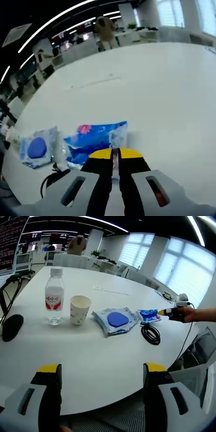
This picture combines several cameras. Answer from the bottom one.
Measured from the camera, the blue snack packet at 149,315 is 0.473 meters away.
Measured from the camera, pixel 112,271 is 3.108 meters away.
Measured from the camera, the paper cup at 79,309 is 0.249 meters away.
